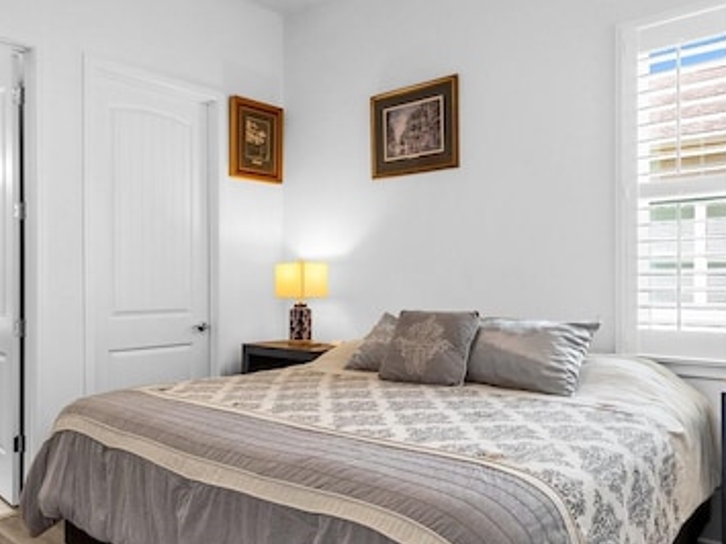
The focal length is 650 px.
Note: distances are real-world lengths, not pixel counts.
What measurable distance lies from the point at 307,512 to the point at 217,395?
0.95m

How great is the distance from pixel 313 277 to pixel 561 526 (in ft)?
9.15

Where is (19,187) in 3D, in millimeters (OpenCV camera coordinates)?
(-1738, -428, 3174)

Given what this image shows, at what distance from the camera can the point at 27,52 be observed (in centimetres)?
316

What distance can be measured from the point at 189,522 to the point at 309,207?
9.15 ft

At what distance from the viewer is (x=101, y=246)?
343cm

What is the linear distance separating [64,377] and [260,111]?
6.78 feet

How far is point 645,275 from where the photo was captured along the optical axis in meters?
2.92

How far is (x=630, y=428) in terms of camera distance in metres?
1.99

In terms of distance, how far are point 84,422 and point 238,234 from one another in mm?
2158

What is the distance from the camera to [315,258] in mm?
4214

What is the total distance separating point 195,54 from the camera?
3.88 m

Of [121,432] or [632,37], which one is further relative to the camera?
[632,37]

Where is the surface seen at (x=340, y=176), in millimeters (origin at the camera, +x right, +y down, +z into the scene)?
(-150, -596, 4094)

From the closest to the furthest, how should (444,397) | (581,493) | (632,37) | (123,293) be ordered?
(581,493) → (444,397) → (632,37) → (123,293)

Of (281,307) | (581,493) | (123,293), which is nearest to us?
(581,493)

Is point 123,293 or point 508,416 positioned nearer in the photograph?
point 508,416

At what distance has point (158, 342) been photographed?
3.72 metres

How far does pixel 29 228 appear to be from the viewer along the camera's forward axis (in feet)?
10.3

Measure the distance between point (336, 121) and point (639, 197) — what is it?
1.92 metres

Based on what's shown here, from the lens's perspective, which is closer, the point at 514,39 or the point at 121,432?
the point at 121,432

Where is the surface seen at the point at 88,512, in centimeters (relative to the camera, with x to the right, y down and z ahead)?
(-89, 78, 203)

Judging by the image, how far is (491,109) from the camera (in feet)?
11.2
